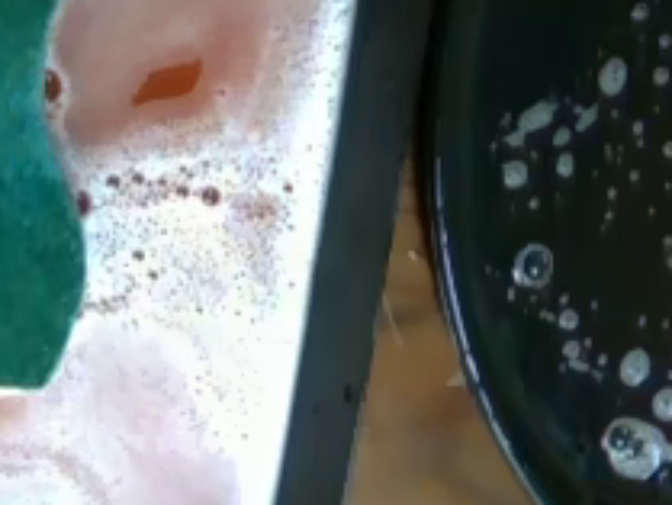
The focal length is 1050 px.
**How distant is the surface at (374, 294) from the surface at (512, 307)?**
About 5.1 cm.

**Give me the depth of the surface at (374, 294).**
That's 29.4 cm.

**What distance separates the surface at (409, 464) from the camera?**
About 33.0 cm.

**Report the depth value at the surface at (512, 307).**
Its depth is about 32.4 cm.

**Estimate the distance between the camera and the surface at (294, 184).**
28.5 cm.

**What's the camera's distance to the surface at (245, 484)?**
Roughly 29.5 cm.

